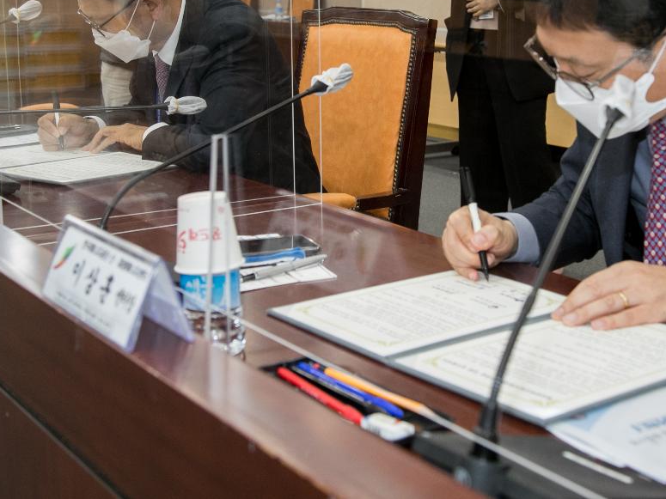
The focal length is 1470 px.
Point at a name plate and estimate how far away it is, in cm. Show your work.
Pixel: (112, 284)
Opposite edges: (55, 247), (192, 337)
Span in pixels = sqrt((192 - 55)^2 + (337 - 247)^2) = 164 px
Actual span ≈ 14.6 cm
Depth = focal length * actual span / span in pixels = 1470 * 14.6 / 164 = 130.9 cm
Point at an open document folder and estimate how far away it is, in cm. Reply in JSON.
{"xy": [477, 337], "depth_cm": 138.4}
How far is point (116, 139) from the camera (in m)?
1.89
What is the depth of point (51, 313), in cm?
136.7
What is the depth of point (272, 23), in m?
1.89
